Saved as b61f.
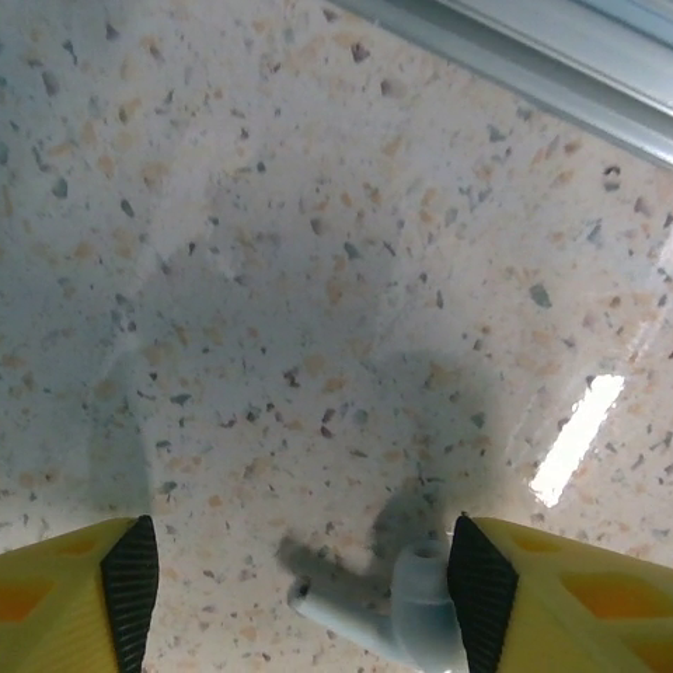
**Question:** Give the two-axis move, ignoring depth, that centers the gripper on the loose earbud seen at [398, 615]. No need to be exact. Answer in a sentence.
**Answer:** Lining the jaws up with the loose earbud seen at [398, 615] requires a translation of 17 mm right and 13 mm down.

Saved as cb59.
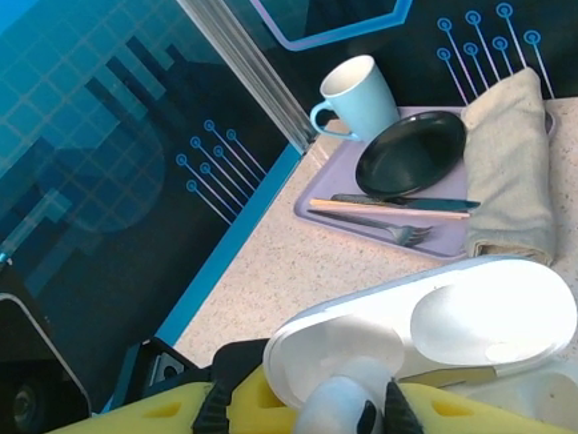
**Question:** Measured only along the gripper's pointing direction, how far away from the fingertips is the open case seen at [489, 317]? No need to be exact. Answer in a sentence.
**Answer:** Along the gripper's pointing direction, the open case seen at [489, 317] lies ahead of the fingertips by 10 mm.

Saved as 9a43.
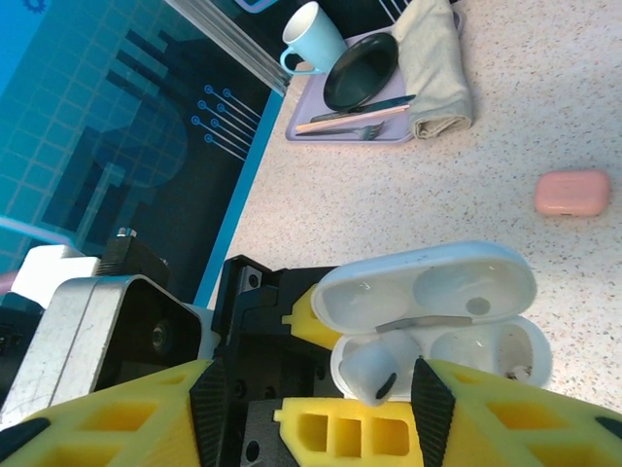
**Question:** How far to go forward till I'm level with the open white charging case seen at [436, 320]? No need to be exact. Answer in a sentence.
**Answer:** Projected onto the approach axis, the distance from the fingertips to the open white charging case seen at [436, 320] comes to 16 mm.

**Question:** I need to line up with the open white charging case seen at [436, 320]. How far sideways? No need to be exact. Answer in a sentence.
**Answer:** The horizontal offset in the image from the tool tip to the open white charging case seen at [436, 320] is 33 mm right.

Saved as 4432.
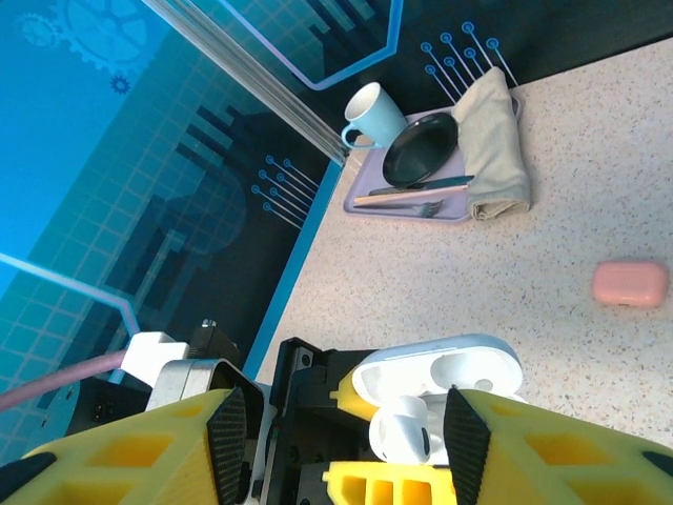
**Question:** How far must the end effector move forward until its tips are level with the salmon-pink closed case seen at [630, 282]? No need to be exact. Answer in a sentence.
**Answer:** The forward offset of the salmon-pink closed case seen at [630, 282] from the gripper's fingertips along the approach axis is 263 mm.

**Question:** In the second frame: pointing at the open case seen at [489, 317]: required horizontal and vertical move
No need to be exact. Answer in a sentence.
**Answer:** The end effector points straight at the open case seen at [489, 317] after shifting 34 mm right and 13 mm up.

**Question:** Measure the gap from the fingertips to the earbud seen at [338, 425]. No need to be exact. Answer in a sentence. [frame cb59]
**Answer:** The gap between the jaw tips and the earbud seen at [338, 425] is about 8 mm.

